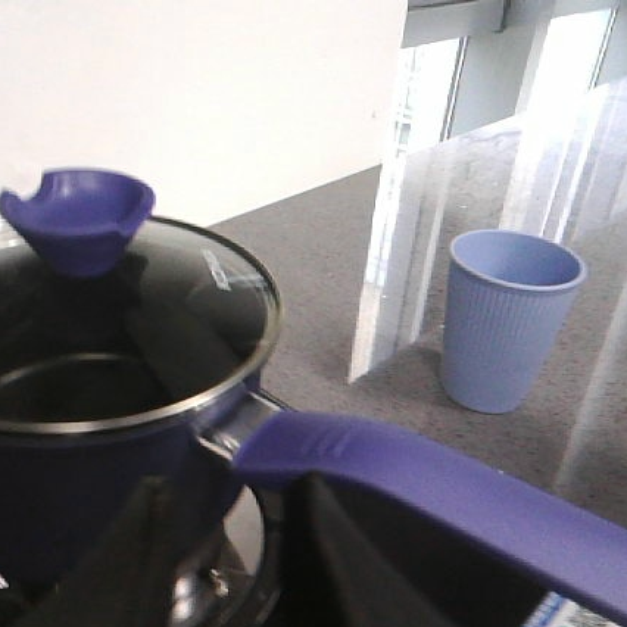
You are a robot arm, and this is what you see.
### Which sits further from the lens, the pot at pixel (x=18, y=308) or the pale-blue ribbed cup at pixel (x=495, y=283)? Reply in plain English.
Of the pale-blue ribbed cup at pixel (x=495, y=283) and the pot at pixel (x=18, y=308), the more distant from the viewpoint is the pale-blue ribbed cup.

### What's the overall length of the pale-blue ribbed cup at pixel (x=495, y=283)? Reply in plain English.
The object referred to as the pale-blue ribbed cup at pixel (x=495, y=283) is roughly 120 millimeters long.

### Distance, the pot at pixel (x=18, y=308) to the pale-blue ribbed cup at pixel (x=495, y=283)? Reply in plain English.
The estimated distance from the pale-blue ribbed cup at pixel (x=495, y=283) to the pot at pixel (x=18, y=308) is 285 millimeters.

